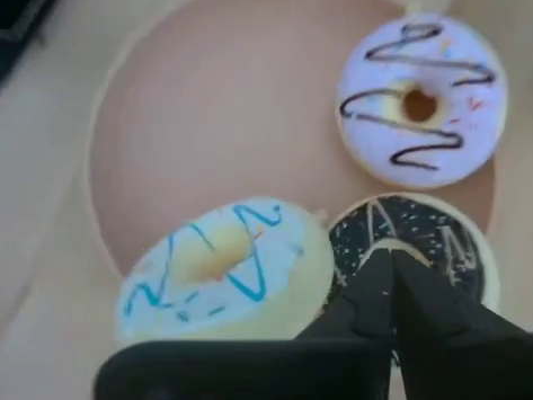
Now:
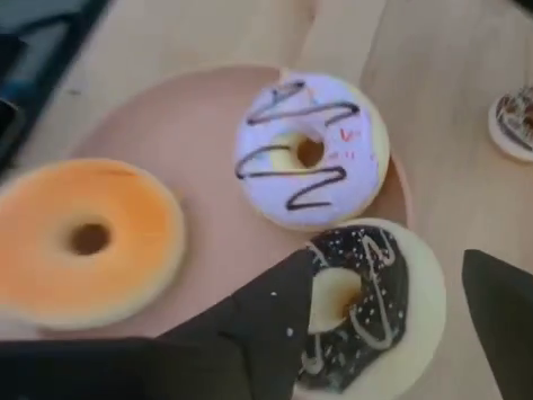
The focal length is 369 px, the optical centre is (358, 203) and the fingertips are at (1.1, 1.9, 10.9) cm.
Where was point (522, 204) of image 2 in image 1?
out of view
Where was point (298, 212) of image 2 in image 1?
[401, 168]
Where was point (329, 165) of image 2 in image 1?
[447, 129]
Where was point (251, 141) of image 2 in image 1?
[365, 78]
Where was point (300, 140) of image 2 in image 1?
[411, 89]
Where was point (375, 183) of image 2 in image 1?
[483, 159]
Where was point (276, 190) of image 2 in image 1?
[382, 139]
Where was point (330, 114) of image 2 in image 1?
[462, 74]
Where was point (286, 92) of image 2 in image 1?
[417, 35]
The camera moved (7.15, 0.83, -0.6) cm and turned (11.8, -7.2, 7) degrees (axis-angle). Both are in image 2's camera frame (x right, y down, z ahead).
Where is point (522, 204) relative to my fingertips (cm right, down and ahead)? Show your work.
Same point in image 1: out of view, so can't triangulate
Depth by eye ≈ 21.7 cm
Right of the camera = (x - centre x) * depth / focal length = (522 - 358) * 21.7 / 369 = 9.6 cm
Down from the camera = (y - centre y) * depth / focal length = (204 - 203) * 21.7 / 369 = 0.1 cm
From the fingertips = (right, down, depth) - fingertips = (9.6, 0.1, 21.7) - (1.1, 1.9, 10.9) = (8.5, -1.8, 10.8) cm
Between the fingers? no
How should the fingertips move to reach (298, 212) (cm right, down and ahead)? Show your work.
Same point in image 1: (401, 168)
Lens distortion: small
Without the rotation = (401, 168) rotated by (-11.8, 7.2, -7) degrees = (449, 236)
Disparity in x = 449 - 298 = 151 px
Pixels from centre = 449 - 358 = 91 px
Depth = (focal length * move right - pixels from centre * move ahead) / disparity = (369 * 7.15 - 91 * (-0.6)) / 151 = (2638.35 - (-54.6)) / 151 = 2692.95 / 151 = 17.8 cm
Right of the camera = (x - centre x) * depth / focal length = (298 - 358) * 17.8 / 369 = -2.9 cm
Down from the camera = (y - centre y) * depth / focal length = (212 - 203) * 17.8 / 369 = 0.4 cm
From the fingertips = (right, down, depth) - fingertips = (-2.9, 0.4, 17.8) - (1.1, 1.9, 10.9) = (-4.0, -1.5, 6.9) cm
Between the fingers? no
